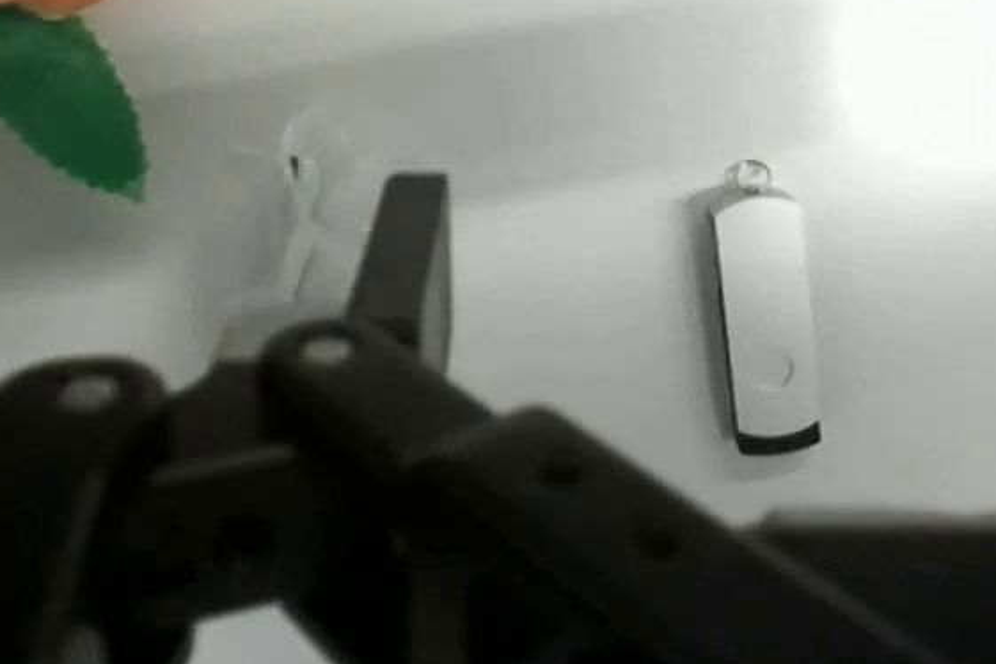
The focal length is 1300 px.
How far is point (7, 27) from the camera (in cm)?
21.5
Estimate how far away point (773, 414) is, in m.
0.269
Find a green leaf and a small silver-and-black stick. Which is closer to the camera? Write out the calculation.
Green leaf: pixel (48, 96), depth ≈ 22.3 cm
Small silver-and-black stick: pixel (769, 331), depth ≈ 26.6 cm
Comparison: 22.3 < 26.6
Closer: green leaf
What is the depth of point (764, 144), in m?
0.261
